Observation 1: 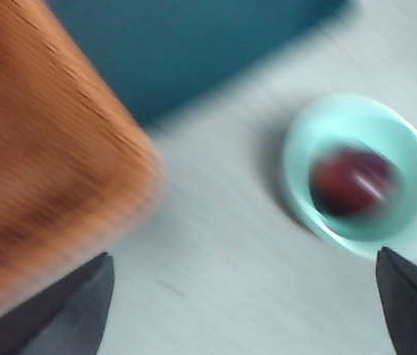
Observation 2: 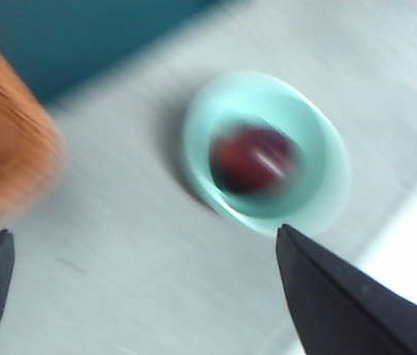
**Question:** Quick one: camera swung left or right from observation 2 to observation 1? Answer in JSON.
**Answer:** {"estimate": "left"}

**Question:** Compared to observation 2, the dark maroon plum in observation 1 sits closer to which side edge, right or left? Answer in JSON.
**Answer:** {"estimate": "right"}

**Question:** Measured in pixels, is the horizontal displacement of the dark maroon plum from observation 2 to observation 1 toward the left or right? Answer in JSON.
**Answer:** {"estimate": "right"}

